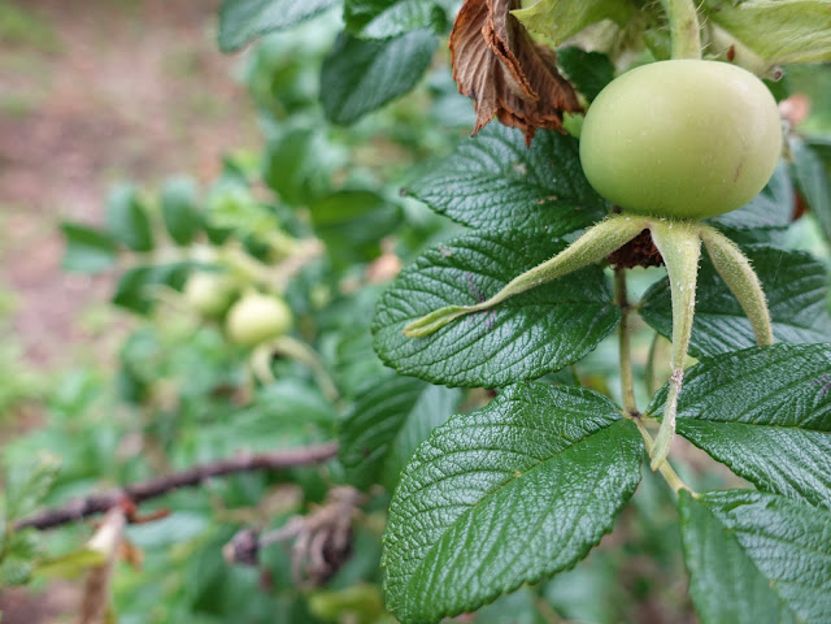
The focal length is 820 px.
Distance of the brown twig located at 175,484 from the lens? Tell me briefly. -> 7.4 inches.
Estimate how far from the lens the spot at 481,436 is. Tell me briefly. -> 4.0 inches from the camera.
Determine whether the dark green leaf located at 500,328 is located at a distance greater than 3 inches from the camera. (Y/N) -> Y.
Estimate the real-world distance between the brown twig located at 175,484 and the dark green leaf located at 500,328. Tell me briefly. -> Best guess: 4.3 inches.
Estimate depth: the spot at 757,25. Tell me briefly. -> 4.2 inches.
